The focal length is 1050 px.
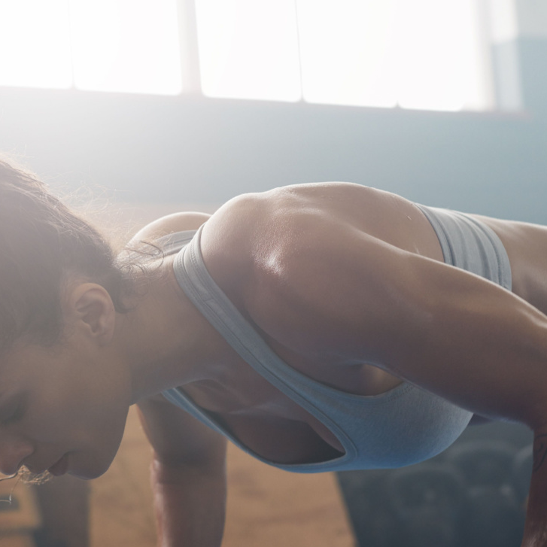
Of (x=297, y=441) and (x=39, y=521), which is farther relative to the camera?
(x=39, y=521)

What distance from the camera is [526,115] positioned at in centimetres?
494

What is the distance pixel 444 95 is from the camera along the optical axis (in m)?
5.04

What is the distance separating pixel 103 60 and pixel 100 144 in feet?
1.54

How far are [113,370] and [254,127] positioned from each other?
3.32 meters

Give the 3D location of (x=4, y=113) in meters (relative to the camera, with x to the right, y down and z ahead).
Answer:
(-1.00, -0.59, 3.91)

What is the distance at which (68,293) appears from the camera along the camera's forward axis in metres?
1.11

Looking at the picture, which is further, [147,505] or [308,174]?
[308,174]

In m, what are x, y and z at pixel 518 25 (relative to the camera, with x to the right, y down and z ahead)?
(1.15, -1.16, 5.03)

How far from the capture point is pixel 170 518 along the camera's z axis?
1.52 meters

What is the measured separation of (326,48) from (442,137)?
2.20ft

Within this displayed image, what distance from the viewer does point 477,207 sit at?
186 inches

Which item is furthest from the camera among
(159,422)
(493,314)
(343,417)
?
(159,422)

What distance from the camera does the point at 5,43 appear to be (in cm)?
417

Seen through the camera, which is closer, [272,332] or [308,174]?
[272,332]

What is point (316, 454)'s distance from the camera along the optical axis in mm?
1336

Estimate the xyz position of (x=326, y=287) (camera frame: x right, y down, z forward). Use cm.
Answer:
(5, 1, 99)

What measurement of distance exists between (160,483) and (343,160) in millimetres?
3093

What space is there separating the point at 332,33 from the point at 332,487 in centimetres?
218

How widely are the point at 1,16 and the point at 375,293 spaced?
3.57 metres

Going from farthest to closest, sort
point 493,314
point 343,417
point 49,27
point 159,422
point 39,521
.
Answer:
point 49,27
point 39,521
point 159,422
point 343,417
point 493,314

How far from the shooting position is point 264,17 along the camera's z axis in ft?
15.5

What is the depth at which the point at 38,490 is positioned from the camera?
336 cm
